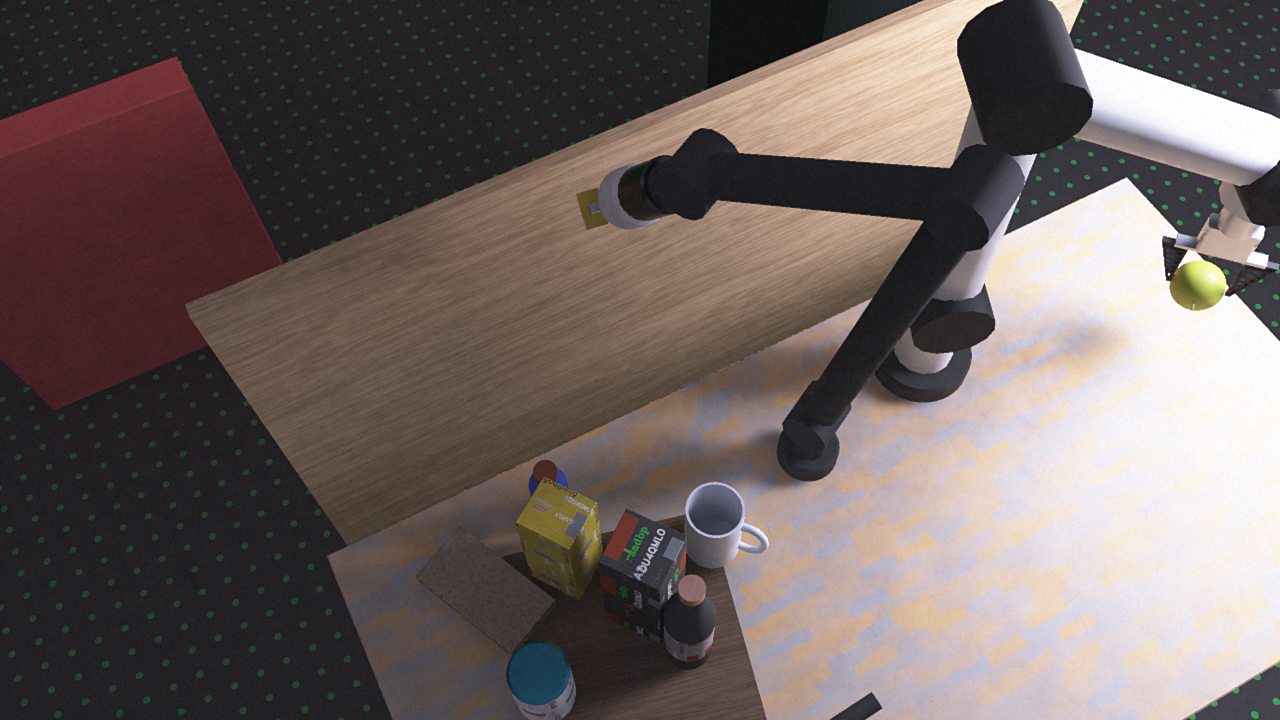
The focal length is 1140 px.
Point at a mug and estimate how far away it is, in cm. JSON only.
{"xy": [717, 518], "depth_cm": 150.6}
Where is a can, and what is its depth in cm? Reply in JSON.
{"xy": [541, 681], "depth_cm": 130.0}
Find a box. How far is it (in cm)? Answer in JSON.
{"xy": [641, 573], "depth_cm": 125.5}
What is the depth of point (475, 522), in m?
1.514
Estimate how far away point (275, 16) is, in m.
3.244
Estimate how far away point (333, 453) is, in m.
1.722
